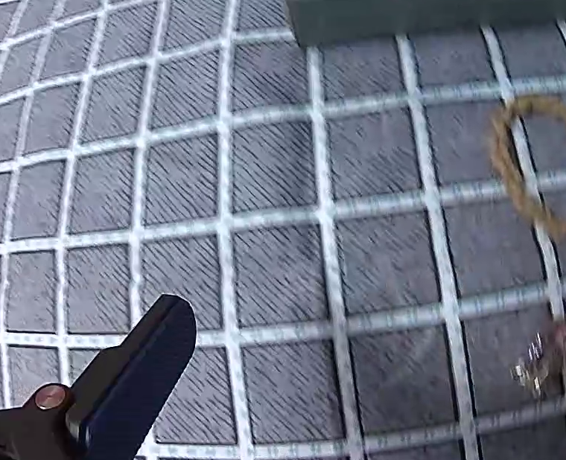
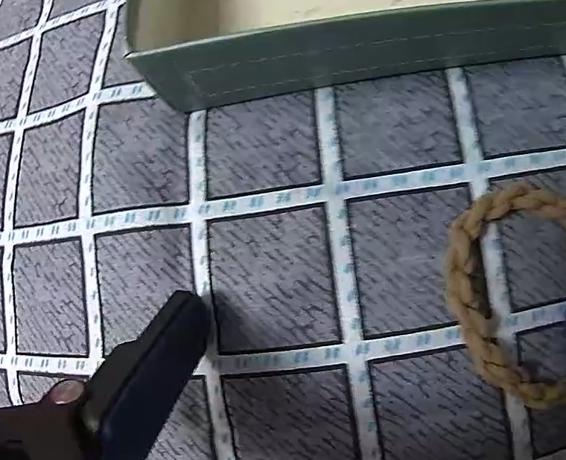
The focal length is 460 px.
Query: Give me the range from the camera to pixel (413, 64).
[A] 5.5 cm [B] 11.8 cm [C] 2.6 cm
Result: B
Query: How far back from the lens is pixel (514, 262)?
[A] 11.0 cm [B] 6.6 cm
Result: A
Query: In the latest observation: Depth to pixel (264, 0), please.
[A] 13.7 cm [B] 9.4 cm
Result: A
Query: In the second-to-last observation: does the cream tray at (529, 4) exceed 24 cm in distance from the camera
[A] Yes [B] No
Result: B
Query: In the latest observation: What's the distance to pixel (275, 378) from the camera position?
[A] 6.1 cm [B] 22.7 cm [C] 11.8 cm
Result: C
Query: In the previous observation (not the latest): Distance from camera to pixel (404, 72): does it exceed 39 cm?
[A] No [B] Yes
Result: A
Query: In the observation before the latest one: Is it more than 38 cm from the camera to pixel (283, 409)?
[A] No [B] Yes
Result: A
